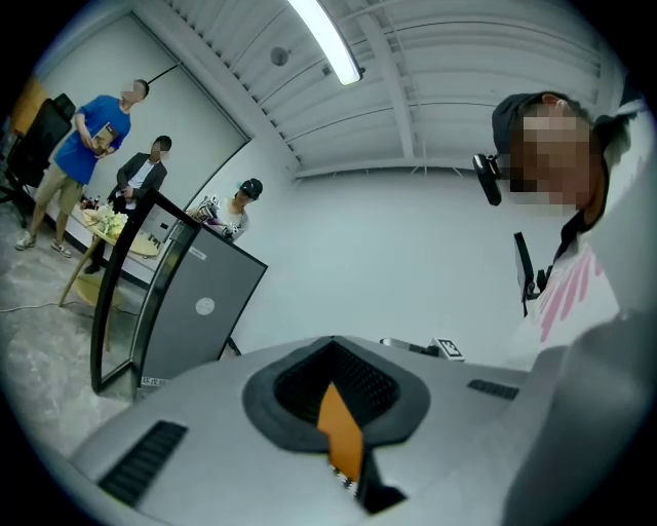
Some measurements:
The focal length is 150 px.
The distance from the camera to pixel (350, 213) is 171 cm.
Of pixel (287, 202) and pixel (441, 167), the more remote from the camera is pixel (287, 202).
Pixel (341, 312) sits 120 cm from the camera.
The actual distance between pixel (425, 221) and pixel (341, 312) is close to 110 cm.
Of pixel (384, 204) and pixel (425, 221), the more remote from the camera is pixel (384, 204).
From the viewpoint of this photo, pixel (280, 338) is 130 cm away.
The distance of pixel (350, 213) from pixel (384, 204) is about 39 cm.
